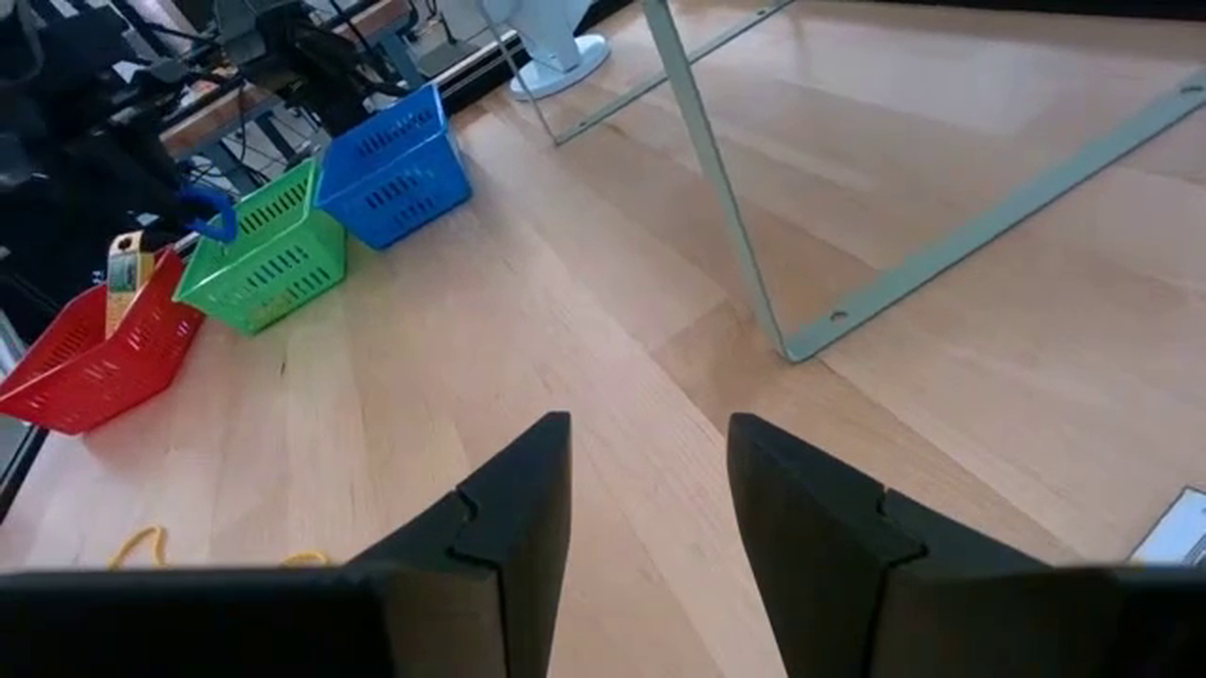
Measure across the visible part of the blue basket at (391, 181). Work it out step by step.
Physical size ~ 10.6 cm
Edges: (327, 212), (453, 137)
Size in the image = sqrt((453 - 327)**2 + (212 - 137)**2) = 147 px
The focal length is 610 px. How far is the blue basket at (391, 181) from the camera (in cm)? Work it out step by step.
Distance from the camera = focal length * physical size / size in the image = 610 * 10.6 / 147 = 44.0 cm
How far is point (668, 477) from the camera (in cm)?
22.5
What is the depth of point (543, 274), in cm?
35.9
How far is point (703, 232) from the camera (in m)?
0.321
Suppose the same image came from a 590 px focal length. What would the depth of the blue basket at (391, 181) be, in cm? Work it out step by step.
Distance from the camera = focal length * physical size / size in the image = 590 * 10.6 / 147 = 42.5 cm
